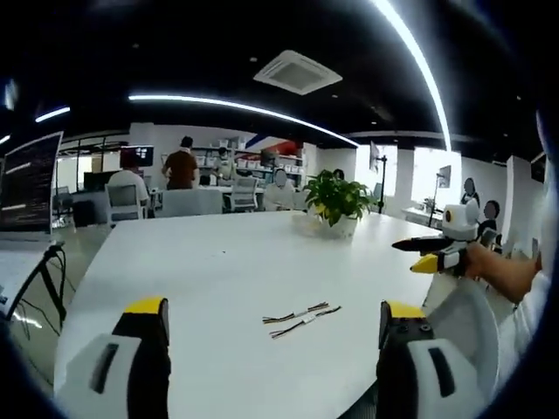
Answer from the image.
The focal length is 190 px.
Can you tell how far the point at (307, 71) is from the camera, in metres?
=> I'd say 1.958 m.
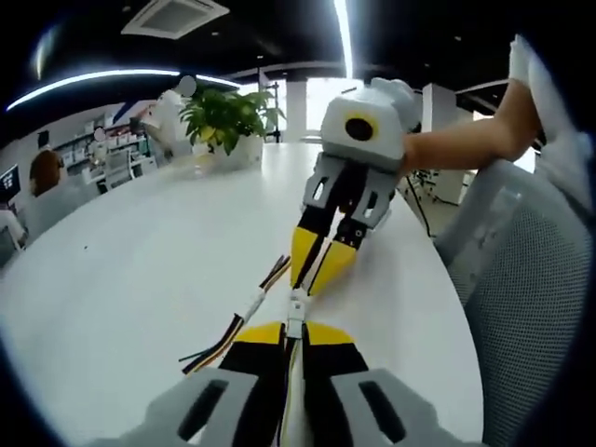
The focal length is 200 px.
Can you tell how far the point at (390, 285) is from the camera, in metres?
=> I'd say 0.182 m.
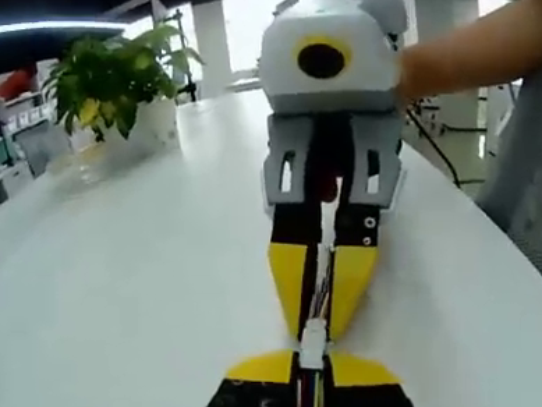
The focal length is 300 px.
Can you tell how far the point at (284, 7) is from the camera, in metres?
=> I'd say 2.602 m.
